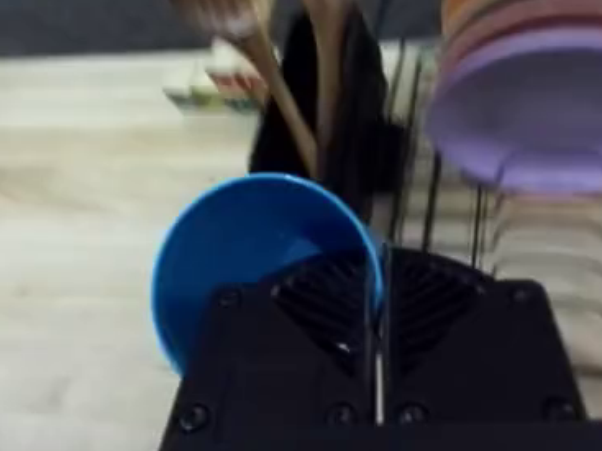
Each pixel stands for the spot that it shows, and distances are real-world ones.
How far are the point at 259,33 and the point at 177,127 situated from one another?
22.4cm

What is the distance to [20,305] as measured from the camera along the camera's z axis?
563 mm

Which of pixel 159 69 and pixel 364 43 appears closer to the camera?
pixel 364 43

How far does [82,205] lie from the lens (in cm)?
58.8

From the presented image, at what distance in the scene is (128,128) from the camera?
61.2cm

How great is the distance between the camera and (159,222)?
554 mm

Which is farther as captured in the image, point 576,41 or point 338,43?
point 338,43

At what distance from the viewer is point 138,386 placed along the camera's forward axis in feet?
1.630

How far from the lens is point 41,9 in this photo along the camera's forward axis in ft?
7.336

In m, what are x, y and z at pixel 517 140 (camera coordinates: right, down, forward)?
(0.157, -0.062, 0.419)

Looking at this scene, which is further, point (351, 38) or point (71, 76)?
point (71, 76)

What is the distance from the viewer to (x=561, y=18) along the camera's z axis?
0.314 m

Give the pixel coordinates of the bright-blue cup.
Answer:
[261, 263]

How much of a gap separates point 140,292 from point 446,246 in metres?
0.261

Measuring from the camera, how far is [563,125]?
0.396 m

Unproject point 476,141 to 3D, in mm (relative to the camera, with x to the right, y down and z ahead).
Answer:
(128, -61, 426)

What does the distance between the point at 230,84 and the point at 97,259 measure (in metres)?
0.196

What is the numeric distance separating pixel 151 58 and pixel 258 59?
28.2 centimetres
